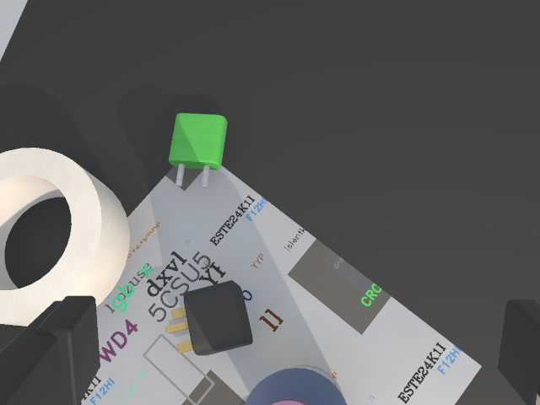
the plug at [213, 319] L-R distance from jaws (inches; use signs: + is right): -1.5
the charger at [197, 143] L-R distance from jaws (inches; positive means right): -2.2
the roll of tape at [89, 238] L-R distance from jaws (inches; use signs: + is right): -4.6
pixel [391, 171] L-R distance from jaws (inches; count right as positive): 3.3
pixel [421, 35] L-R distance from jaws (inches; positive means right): 4.5
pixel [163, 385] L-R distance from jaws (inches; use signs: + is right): -2.9
